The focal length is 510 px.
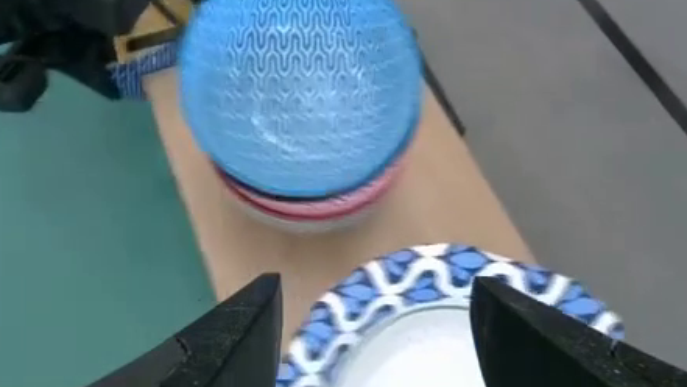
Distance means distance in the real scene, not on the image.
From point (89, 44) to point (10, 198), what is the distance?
0.664 ft

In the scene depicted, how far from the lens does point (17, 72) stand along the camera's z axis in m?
0.33

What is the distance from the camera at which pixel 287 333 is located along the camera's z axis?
0.954 ft

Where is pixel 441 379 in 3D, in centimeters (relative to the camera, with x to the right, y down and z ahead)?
(5.2, 9.8, 26.5)

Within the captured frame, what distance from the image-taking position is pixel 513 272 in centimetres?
25.3

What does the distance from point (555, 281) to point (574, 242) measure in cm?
131.0

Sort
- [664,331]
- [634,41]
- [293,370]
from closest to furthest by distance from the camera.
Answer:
[293,370], [664,331], [634,41]

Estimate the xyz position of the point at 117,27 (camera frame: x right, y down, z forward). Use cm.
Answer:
(-15.5, -11.3, 34.4)

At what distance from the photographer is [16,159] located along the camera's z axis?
0.49 m

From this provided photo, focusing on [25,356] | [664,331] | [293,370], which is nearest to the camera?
[293,370]

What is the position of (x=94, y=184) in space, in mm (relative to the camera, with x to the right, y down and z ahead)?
(-241, -8, 481)

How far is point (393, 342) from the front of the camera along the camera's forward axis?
266mm

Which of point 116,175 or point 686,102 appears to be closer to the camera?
point 116,175

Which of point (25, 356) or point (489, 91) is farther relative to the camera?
point (489, 91)

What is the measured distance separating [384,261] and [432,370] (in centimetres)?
6.7

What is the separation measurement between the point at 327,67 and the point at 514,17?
174.0 cm

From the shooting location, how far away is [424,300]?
0.865 feet

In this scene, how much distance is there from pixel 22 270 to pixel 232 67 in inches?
12.51

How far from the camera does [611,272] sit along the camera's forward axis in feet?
4.62

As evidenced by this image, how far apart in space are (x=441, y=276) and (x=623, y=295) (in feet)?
4.43

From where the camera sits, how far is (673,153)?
5.293 feet

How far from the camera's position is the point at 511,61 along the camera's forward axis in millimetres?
1713

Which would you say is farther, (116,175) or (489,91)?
(489,91)
